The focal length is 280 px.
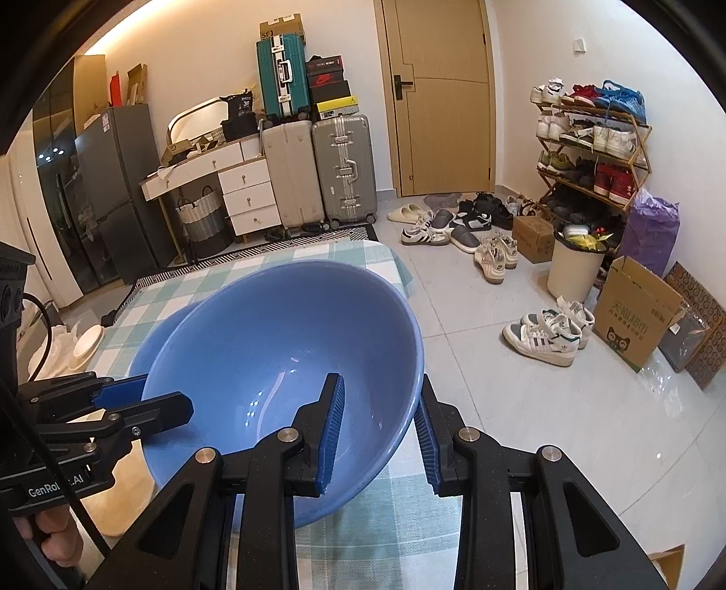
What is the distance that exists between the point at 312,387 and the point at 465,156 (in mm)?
3021

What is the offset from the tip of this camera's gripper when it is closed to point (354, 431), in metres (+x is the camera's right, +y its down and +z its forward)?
(-0.014, 0.035, 0.029)

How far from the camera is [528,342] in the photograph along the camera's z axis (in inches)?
35.61

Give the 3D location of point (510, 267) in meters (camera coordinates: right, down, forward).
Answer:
(0.727, -0.249, 1.368)

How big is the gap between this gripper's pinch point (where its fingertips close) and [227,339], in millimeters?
140

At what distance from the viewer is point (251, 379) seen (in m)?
0.202

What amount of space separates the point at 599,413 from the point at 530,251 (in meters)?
1.016

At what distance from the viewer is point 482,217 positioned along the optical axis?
1.748 metres

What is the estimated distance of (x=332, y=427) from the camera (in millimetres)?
91

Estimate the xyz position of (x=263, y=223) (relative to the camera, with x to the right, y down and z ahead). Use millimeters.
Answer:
(-871, -700, 1959)

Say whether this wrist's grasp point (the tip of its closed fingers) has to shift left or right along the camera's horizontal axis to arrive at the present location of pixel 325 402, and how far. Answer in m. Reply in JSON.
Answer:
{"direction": "left", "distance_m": 0.019}

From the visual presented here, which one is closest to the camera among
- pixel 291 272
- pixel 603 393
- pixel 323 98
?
pixel 291 272

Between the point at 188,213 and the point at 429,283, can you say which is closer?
the point at 429,283

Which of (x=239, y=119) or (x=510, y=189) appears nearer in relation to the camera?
(x=239, y=119)

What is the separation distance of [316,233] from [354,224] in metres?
0.298

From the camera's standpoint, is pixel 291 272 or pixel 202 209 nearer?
pixel 291 272

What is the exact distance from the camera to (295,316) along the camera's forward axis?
0.215 meters

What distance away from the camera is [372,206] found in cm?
197.9

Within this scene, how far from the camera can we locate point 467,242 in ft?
5.105

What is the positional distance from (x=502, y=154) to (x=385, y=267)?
2872 millimetres

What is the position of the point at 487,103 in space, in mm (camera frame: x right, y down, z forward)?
(1163, -2189, 2107)

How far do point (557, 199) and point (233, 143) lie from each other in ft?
7.448

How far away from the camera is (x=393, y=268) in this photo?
53.0 centimetres

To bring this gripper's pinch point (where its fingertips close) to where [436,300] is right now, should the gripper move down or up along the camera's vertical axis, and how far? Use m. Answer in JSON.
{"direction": "up", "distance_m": 0.099}

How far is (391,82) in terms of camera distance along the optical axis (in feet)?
6.251

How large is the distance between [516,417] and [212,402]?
85.2 cm

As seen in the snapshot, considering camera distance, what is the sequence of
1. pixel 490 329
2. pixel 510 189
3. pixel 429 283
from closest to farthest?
pixel 490 329 → pixel 429 283 → pixel 510 189
